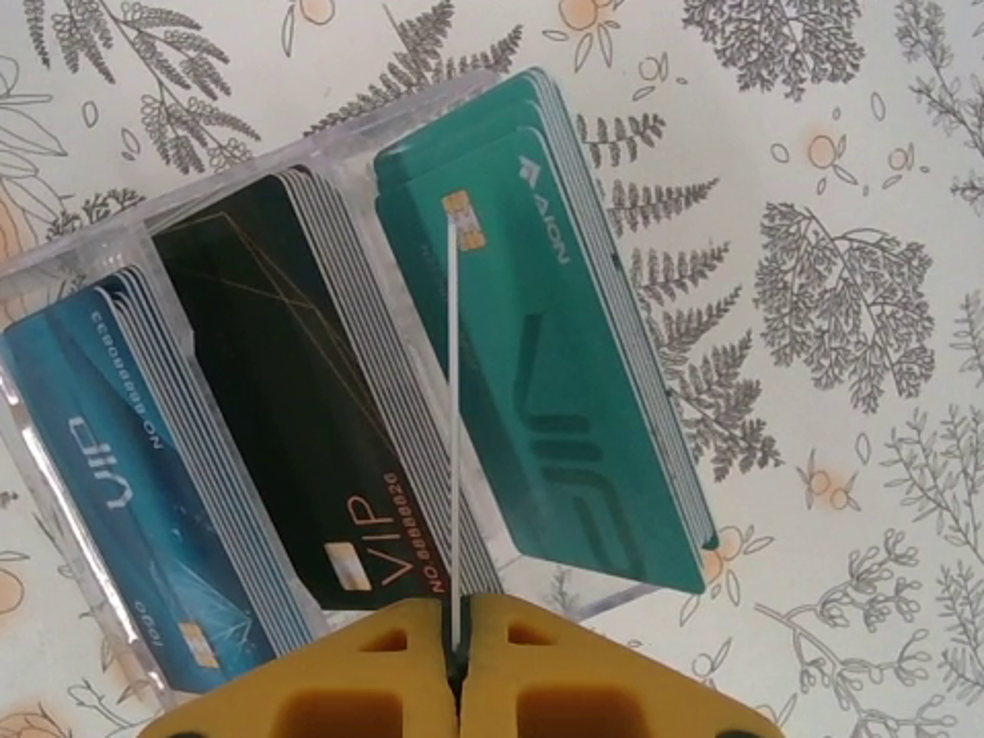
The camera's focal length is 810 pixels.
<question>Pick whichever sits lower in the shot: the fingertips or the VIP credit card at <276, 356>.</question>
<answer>The fingertips.</answer>
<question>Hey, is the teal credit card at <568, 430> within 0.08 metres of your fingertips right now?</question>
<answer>Yes.</answer>
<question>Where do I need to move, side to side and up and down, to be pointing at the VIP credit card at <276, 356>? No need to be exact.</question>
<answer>Left by 0.03 metres, up by 0.00 metres.</answer>
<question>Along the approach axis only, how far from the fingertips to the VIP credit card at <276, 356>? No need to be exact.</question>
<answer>About 0.06 metres.</answer>
